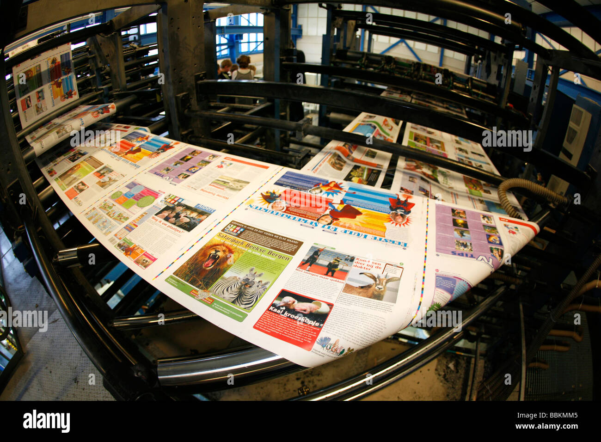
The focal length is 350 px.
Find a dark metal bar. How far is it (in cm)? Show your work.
Location: (394, 113)
Edge pixels: (198, 83), (589, 176)
Size in pixels = sqrt((589 - 198)^2 + (176 - 83)^2) = 402 px
Physical size: about 165.0 cm
Distance = focal length * physical size / size in pixels = 350 * 165.0 / 402 = 143.7 cm
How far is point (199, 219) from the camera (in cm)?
116.5
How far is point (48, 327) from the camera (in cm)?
190.9
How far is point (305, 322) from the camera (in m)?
0.85
